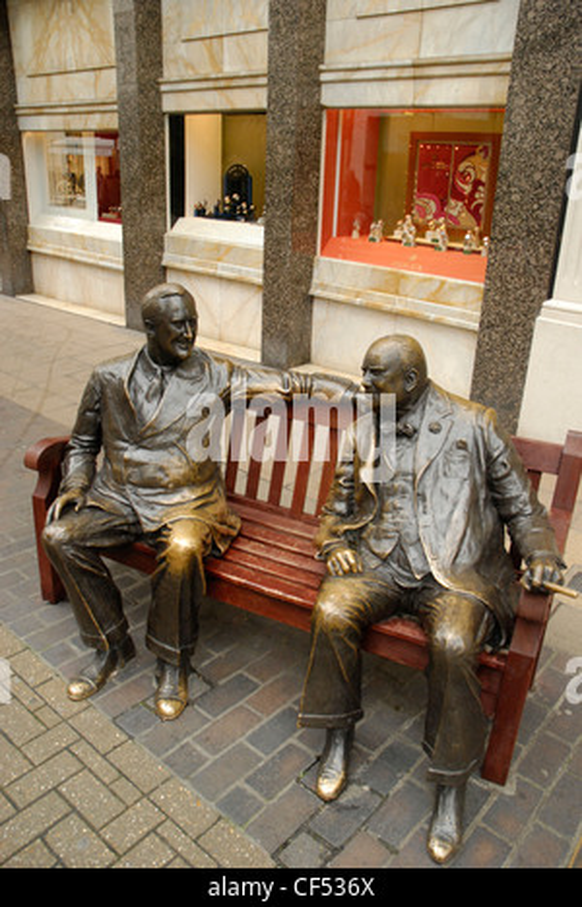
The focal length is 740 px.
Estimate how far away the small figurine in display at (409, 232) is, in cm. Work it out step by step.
Endpoints: (410, 214), (407, 246)
Actual span ~ 33.8 cm
Span in pixels = sqrt((410 - 407)**2 + (246 - 214)**2) = 32 px
Depth = focal length * actual span / span in pixels = 740 * 33.8 / 32 = 781.6 cm
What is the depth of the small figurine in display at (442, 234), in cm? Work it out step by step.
Endpoints: (441, 217), (441, 251)
Actual span ~ 35.0 cm
Span in pixels = 251 - 217 = 34 px
Depth = focal length * actual span / span in pixels = 740 * 35.0 / 34 = 761.8 cm
